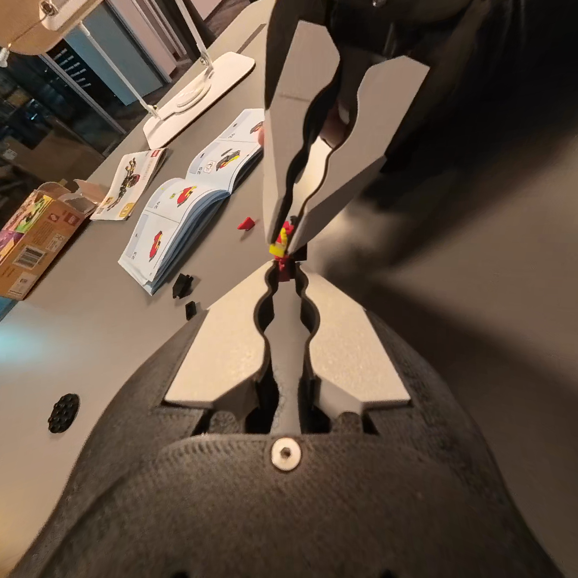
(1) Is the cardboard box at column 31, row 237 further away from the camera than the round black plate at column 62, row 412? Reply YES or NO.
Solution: YES
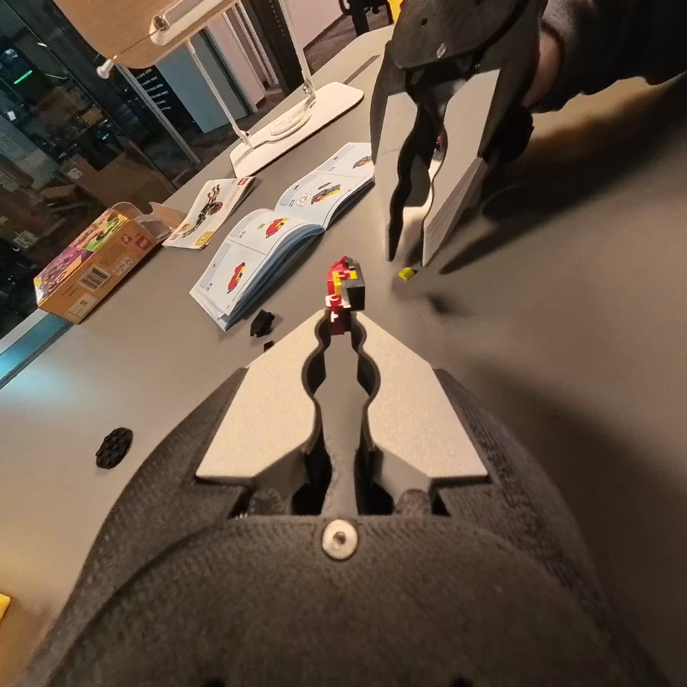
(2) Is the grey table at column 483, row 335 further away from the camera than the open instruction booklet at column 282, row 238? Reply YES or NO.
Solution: NO
